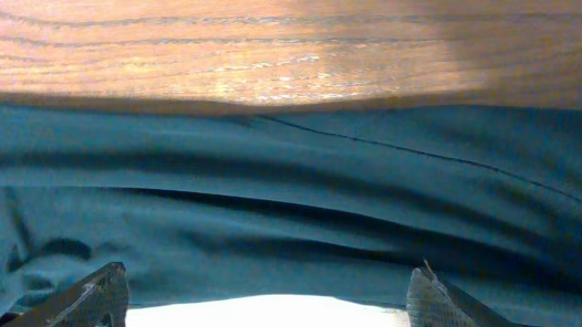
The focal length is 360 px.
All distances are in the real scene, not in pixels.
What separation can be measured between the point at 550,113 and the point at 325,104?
9.7 centimetres

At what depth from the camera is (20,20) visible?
21.5 cm

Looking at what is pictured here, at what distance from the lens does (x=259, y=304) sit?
210 mm

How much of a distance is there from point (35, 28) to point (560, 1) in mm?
278

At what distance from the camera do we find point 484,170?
171mm

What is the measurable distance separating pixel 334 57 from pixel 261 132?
5.3 centimetres

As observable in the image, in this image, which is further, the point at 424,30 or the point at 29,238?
the point at 29,238

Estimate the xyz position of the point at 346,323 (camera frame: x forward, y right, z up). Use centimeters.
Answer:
(20.0, 3.0, -8.8)

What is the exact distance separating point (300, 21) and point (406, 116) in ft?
0.229

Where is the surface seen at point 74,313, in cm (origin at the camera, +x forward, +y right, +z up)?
(7.4, -4.6, -3.2)

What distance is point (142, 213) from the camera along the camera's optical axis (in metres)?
0.219

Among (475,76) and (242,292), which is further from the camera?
(242,292)

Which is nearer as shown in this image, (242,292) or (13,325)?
(13,325)

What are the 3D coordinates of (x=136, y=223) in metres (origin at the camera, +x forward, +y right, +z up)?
(0.221, -0.098, -0.038)

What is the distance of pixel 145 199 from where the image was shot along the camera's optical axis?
21.7cm

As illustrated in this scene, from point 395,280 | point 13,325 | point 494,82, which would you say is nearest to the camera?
point 13,325

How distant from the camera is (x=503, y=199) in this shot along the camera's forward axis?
0.171 m

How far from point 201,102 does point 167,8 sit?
0.055m

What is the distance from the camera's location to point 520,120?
0.164 m

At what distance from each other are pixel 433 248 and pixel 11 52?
0.919 feet

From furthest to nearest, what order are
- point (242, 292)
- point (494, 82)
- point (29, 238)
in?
point (29, 238), point (242, 292), point (494, 82)

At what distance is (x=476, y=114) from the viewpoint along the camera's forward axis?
168mm

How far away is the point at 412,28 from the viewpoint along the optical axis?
0.168 m
